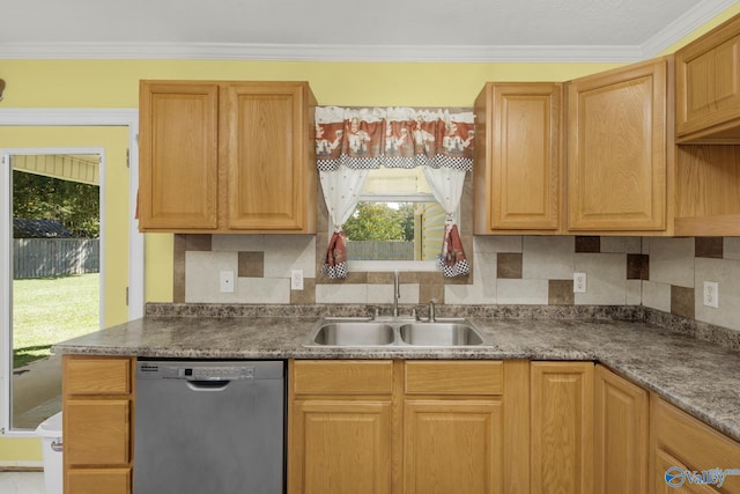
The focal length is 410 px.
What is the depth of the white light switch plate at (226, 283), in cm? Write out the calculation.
Edges: (227, 270), (227, 293)
True size ≈ 13.3 cm
Apparent size = 293 - 270 = 23 px
Depth = focal length * true size / apparent size = 410 * 13.3 / 23 = 237.1 cm
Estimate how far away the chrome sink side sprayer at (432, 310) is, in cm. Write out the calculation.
Edges: (432, 299), (432, 322)
True size ≈ 13.2 cm
Apparent size = 322 - 299 = 23 px
Depth = focal length * true size / apparent size = 410 * 13.2 / 23 = 235.3 cm
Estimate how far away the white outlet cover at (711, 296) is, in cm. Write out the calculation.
Edges: (710, 281), (710, 307)
True size ≈ 12.3 cm
Apparent size = 307 - 281 = 26 px
Depth = focal length * true size / apparent size = 410 * 12.3 / 26 = 194.0 cm
